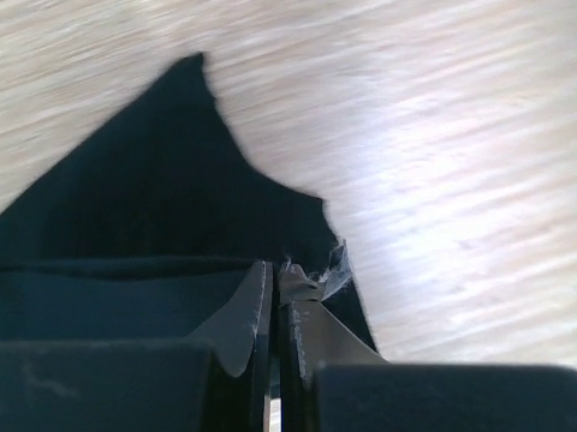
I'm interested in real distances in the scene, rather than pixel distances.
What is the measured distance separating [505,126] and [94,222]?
0.890ft

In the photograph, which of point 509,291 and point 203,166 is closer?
point 203,166

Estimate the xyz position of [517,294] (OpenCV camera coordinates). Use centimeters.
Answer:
(16.2, 5.6, 33.1)

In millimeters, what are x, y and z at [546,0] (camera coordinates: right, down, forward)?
(158, -133, 289)

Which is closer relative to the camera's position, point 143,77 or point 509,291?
point 143,77

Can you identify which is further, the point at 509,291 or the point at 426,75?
the point at 509,291

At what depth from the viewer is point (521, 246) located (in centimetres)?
32.3

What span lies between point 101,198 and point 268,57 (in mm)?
136

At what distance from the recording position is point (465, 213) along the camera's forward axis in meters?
0.315

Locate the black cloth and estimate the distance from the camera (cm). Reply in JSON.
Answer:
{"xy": [128, 245], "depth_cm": 30.4}

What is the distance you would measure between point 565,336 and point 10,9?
1.399 feet

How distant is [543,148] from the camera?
309 millimetres

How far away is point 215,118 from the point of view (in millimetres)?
290

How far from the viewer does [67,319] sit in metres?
0.316

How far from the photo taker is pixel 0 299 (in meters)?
0.305

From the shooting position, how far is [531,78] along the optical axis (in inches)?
11.75

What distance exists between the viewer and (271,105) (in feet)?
0.958

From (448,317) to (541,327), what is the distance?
2.78 inches
